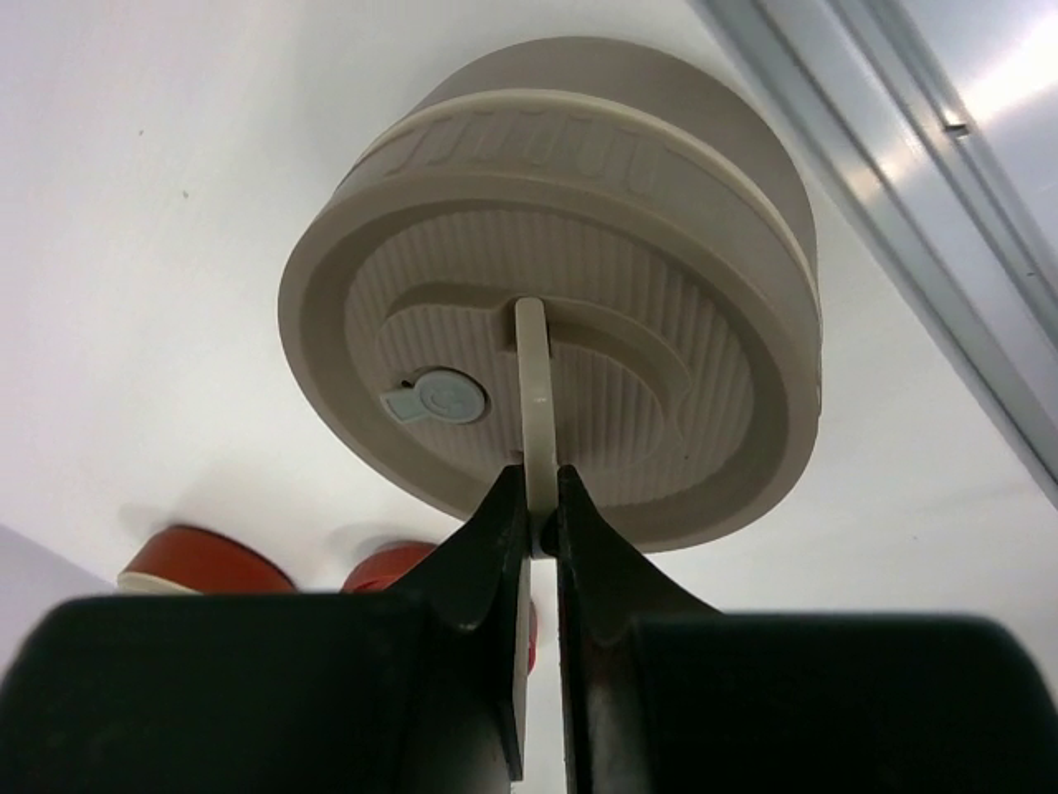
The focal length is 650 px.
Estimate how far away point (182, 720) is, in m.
0.031
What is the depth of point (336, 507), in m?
0.342
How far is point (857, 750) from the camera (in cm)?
2.9
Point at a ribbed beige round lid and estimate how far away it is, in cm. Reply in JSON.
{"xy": [586, 174], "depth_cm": 9.6}
